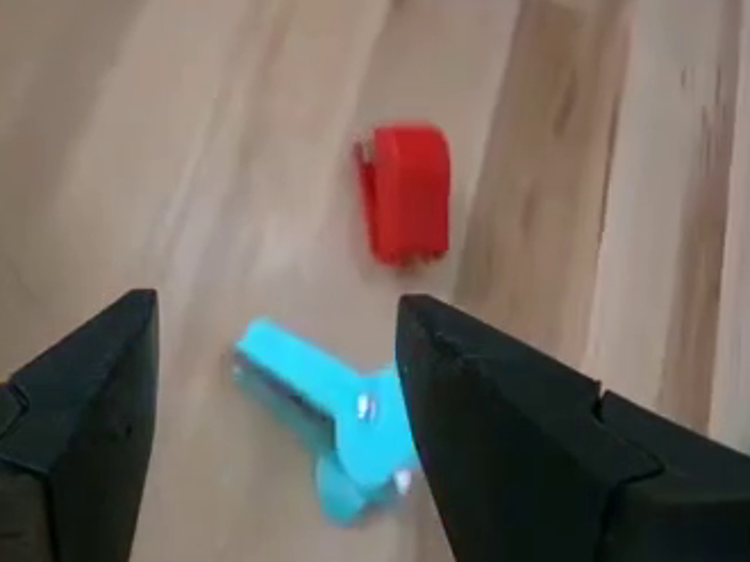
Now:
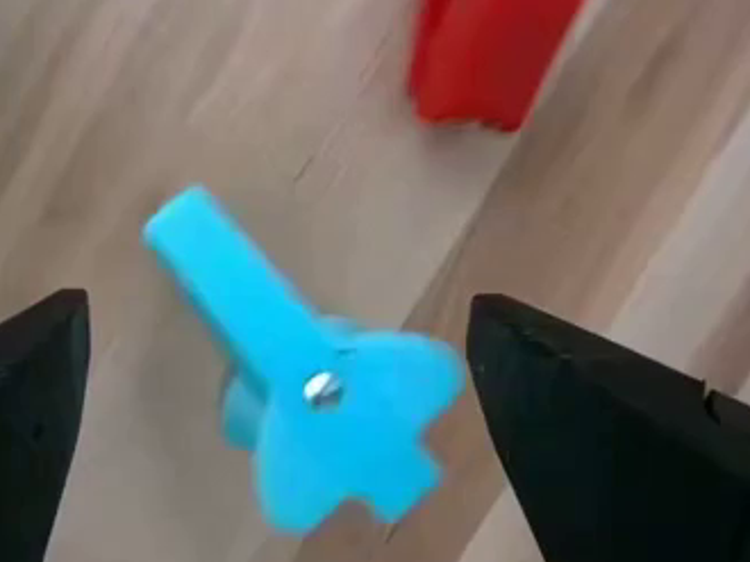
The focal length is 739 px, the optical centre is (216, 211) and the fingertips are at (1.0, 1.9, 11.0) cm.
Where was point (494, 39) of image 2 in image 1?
[407, 202]
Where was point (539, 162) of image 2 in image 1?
[478, 278]
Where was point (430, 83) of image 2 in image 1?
[382, 237]
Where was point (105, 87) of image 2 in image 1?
[193, 282]
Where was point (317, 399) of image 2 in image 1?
[366, 415]
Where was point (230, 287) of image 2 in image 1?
[295, 359]
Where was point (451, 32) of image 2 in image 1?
[384, 207]
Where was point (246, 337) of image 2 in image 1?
[312, 383]
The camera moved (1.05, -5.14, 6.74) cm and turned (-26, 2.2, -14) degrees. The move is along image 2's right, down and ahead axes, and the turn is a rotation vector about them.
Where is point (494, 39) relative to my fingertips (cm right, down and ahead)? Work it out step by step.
Same point in image 1: (407, 202)
Lens distortion: small
Corrected for the turn = (407, 202) rotated by (26, -2.2, 14) degrees = (435, -104)
Disparity in y = -104 - 39 = -143 px
Pixels from centre = -104 - 211 = -315 px
Depth = (focal length · move down - pixels from centre · move ahead) / disparity = (739 · (-5.14) - (-315) · 6.74) / (-143) = (-3798.46 - (-2123.1)) / (-143) = -1675.36 / (-143) = 11.7 cm
Right of the camera = (x - centre x) · depth / focal length = (494 - 216) · 11.7 / 739 = 4.4 cm
Down from the camera = (y - centre y) · depth / focal length = (39 - 211) · 11.7 / 739 = -2.7 cm
Offset = (right, down, depth) - fingertips = (4.4, -2.7, 11.7) - (1.0, 1.9, 11.0) = (3.4, -4.6, 0.7) cm
If I closed now, would that point be between the fingertips? no
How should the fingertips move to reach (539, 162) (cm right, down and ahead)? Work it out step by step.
Same point in image 1: (478, 278)
Lens distortion: small
Corrected for the turn = (478, 278) rotated by (26, -2.2, 14) degrees = (475, -2)
Disparity in y = -2 - 162 = -164 px
Pixels from centre = -2 - 211 = -213 px
Depth = (focal length · move down - pixels from centre · move ahead) / disparity = (739 · (-5.14) - (-213) · 6.74) / (-164) = (-3798.46 - (-1435.62)) / (-164) = -2362.84 / (-164) = 14.4 cm
Right of the camera = (x - centre x) · depth / focal length = (539 - 216) · 14.4 / 739 = 6.3 cm
Down from the camera = (y - centre y) · depth / focal length = (162 - 211) · 14.4 / 739 = -1.0 cm
Offset = (right, down, depth) - fingertips = (6.3, -1.0, 14.4) - (1.0, 1.9, 11.0) = (5.3, -2.9, 3.4) cm
If I closed now, would that point be between the fingertips? no
